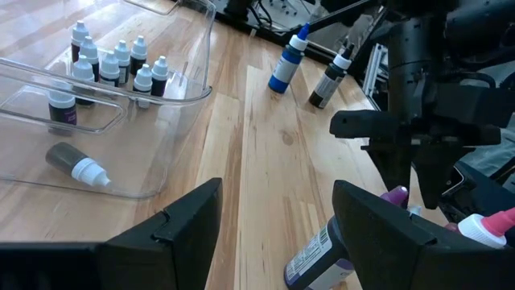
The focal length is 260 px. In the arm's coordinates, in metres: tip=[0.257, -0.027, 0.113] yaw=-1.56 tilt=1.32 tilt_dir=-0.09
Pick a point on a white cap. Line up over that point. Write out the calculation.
White cap: pixel (88, 172)
Spot straight below the gripper: below the picture
Gap right in the picture ~ -0.110 m
Gap up in the picture ~ 0.066 m
Picture right, in the arm's axes = (cos(yaw), sin(yaw)) = (cos(-1.56), sin(-1.56)) = (0.011, -1.000)
Picture up, in the arm's axes = (-sin(yaw), cos(yaw)) = (1.000, 0.011)
Move = gap right * picture right + gap up * picture up = -0.110 * (0.011, -1.000) + 0.066 * (1.000, 0.011) = (0.065, 0.111) m
New position = tip + move = (0.257, -0.027) + (0.065, 0.111) = (0.322, 0.084) m
Length of the move = sqrt(0.065**2 + 0.111**2) = 0.129 m
Lined up before the move (within 0.02 m)? 0.129 >= 0.02, so no
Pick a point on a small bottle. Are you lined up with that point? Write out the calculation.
Small bottle: pixel (65, 157)
Spot straight below the gripper: below the picture
Gap right in the picture ~ -0.130 m
Gap up in the picture ~ 0.072 m
Picture right, in the arm's axes = (cos(yaw), sin(yaw)) = (cos(-1.56), sin(-1.56)) = (0.011, -1.000)
Picture up, in the arm's axes = (-sin(yaw), cos(yaw)) = (1.000, 0.011)
Move = gap right * picture right + gap up * picture up = -0.130 * (0.011, -1.000) + 0.072 * (1.000, 0.011) = (0.071, 0.131) m
New position = tip + move = (0.257, -0.027) + (0.071, 0.131) = (0.328, 0.104) m
Length of the move = sqrt(0.071**2 + 0.131**2) = 0.149 m
Lined up (within 0.02 m)? 0.149 >= 0.02, so no
